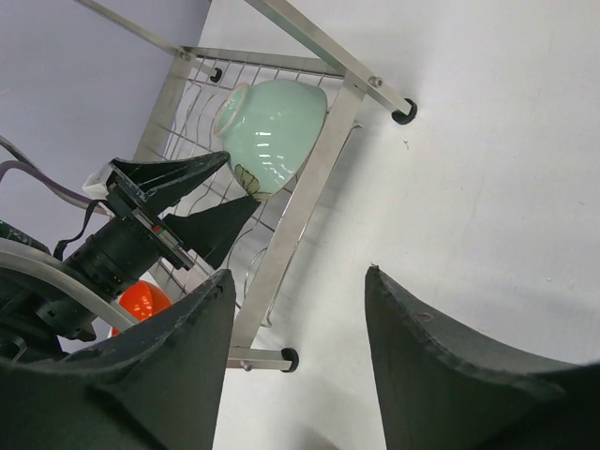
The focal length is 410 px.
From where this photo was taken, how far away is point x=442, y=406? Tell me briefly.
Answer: Point x=442, y=406 is at a depth of 6.8 cm.
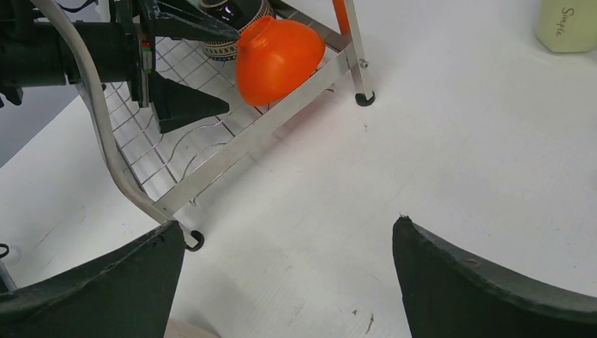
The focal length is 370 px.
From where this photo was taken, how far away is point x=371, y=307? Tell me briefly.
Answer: Point x=371, y=307 is at a depth of 32.7 cm.
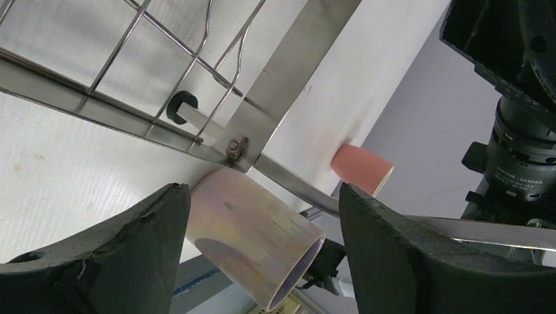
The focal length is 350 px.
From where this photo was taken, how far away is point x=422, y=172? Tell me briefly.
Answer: Point x=422, y=172 is at a depth of 87.2 cm.
